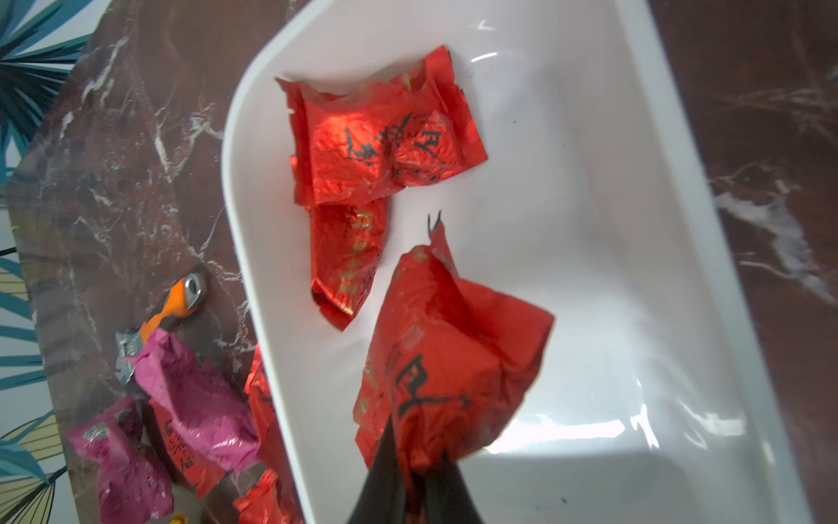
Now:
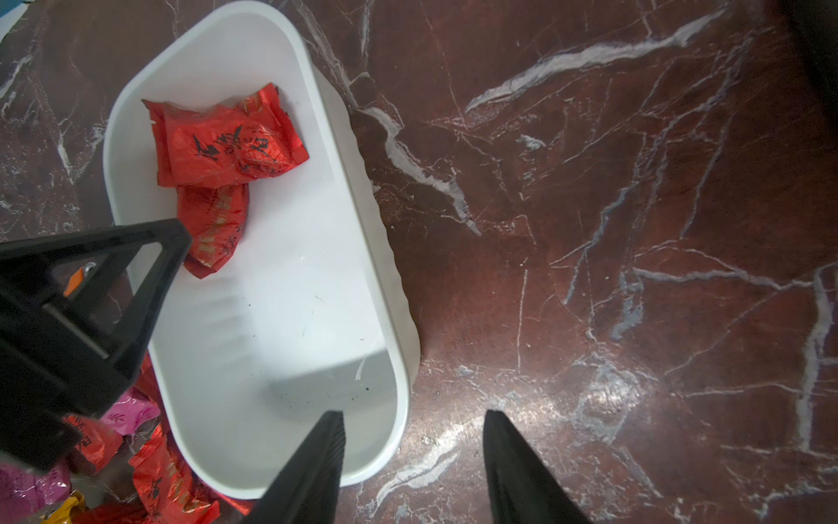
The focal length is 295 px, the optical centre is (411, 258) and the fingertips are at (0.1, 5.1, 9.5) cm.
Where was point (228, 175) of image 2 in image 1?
[380, 187]
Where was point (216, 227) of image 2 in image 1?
[356, 256]
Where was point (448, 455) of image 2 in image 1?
out of view
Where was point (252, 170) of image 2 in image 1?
[403, 177]
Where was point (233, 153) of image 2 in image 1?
[390, 154]
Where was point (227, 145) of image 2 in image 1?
[387, 143]
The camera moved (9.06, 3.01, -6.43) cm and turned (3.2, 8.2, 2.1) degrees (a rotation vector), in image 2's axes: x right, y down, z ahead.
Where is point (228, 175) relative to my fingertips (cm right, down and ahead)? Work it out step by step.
Same point in image 1: (380, 187)
Lens distortion: small
Corrected for the turn = (380, 187) rotated by (-3.2, -8.2, -2.1) degrees = (335, 205)
Parallax in x = 335 - 228 = 107 px
Pixels from centre = 335 - 411 = -76 px
Depth = (focal length * move right - pixels from centre * move ahead) / parallax = (295 * 9.06 - (-76) * (-6.43)) / 107 = (2672.7 - 488.68) / 107 = 2184.02 / 107 = 20.4 cm
Right of the camera: about -12.7 cm
Down from the camera: about -5.3 cm
Offset = (right, down, depth) - fingertips = (-12.7, -5.3, 20.4) - (0.1, 5.1, 9.5) = (-12.8, -10.4, 10.9) cm
Would closing now pinch that exact spot? no
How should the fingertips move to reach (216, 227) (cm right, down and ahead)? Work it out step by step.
Same point in image 1: (356, 256)
Lens distortion: small
Corrected for the turn = (356, 256) rotated by (-3.2, -8.2, -2.1) degrees = (311, 276)
Parallax in x = 311 - 216 = 95 px
Pixels from centre = 311 - 411 = -100 px
Depth = (focal length * move right - pixels from centre * move ahead) / parallax = (295 * 9.06 - (-100) * (-6.43)) / 95 = (2672.7 - 643) / 95 = 2029.7 / 95 = 21.4 cm
Right of the camera: about -14.2 cm
Down from the camera: about -2.1 cm
Offset = (right, down, depth) - fingertips = (-14.2, -2.1, 21.4) - (0.1, 5.1, 9.5) = (-14.3, -7.2, 11.9) cm
Would closing now pinch that exact spot? no
